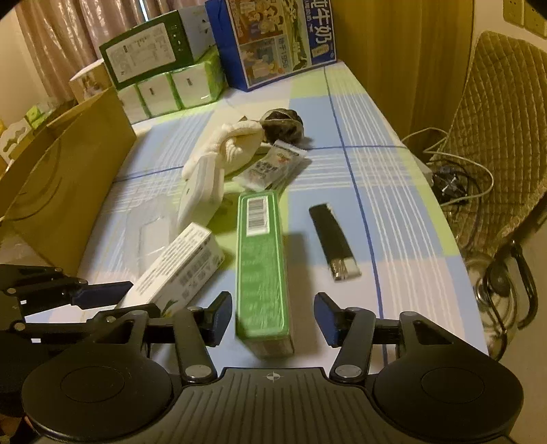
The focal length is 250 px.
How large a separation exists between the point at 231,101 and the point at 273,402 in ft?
1.711

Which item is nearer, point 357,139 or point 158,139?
point 357,139

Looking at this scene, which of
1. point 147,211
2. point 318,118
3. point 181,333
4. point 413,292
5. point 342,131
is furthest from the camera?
point 318,118

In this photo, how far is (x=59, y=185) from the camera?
0.772ft

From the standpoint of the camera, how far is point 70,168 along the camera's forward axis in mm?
256

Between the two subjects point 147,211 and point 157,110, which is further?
point 157,110

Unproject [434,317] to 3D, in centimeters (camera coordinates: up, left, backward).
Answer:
(-6.5, -12.9, -16.9)

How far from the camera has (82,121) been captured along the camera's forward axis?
0.275 m

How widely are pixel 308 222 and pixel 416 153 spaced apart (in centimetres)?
77.1

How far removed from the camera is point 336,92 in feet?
1.386

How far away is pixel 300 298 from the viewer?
0.202 meters

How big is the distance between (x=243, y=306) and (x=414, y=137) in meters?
0.884

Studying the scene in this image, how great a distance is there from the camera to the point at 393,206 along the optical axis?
0.800 ft

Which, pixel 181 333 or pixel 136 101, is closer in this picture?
pixel 181 333

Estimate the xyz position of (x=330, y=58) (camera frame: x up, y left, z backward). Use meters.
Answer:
(0.450, -0.147, -0.523)

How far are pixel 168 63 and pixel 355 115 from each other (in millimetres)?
377

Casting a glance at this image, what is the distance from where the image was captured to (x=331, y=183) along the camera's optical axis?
0.278m

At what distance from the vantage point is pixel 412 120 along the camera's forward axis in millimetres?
711

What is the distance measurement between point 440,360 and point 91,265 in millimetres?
344

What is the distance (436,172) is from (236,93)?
0.634 meters

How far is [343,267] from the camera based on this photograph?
8.05 inches

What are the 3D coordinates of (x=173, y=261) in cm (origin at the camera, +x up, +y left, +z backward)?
(-2.0, 8.0, -19.4)

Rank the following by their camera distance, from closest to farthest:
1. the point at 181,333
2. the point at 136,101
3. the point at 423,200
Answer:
the point at 181,333, the point at 423,200, the point at 136,101
